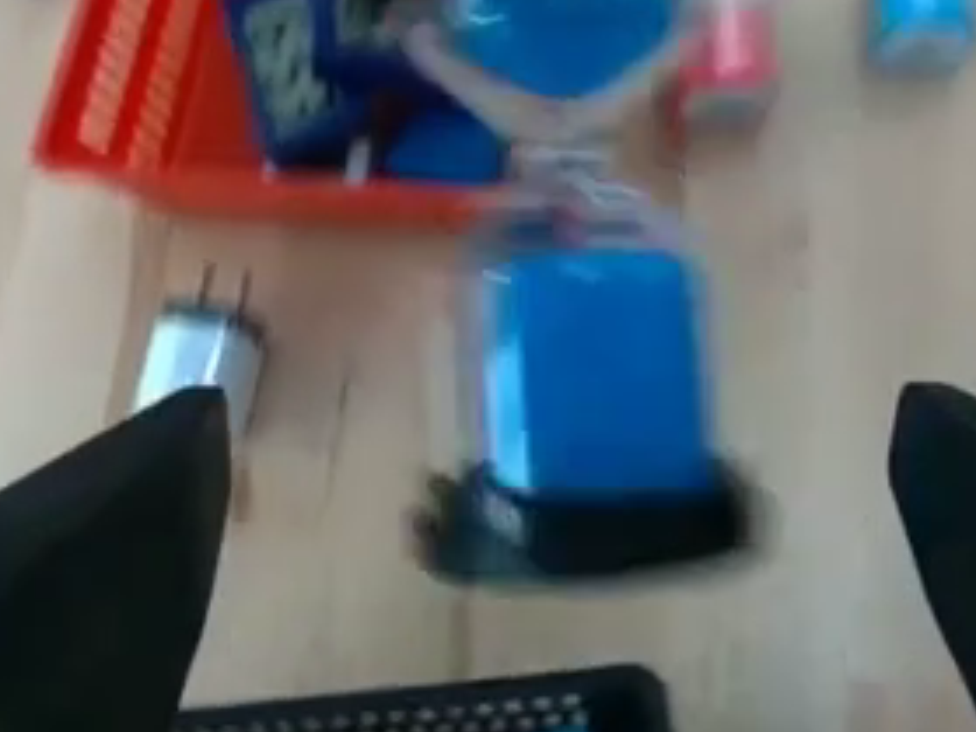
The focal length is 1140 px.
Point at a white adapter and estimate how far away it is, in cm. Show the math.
Position in the image: (197, 351)
Edges: (151, 332), (261, 365)
Size in pixels = sqrt((261 - 151)^2 + (365 - 332)^2) = 115 px
Actual size: about 3.3 cm
Depth = focal length * actual size / size in pixels = 1140 * 3.3 / 115 = 32.7 cm
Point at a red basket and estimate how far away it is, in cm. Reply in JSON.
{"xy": [211, 47], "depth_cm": 39.3}
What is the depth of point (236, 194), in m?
0.321
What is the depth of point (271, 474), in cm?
33.7
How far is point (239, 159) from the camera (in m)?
0.376
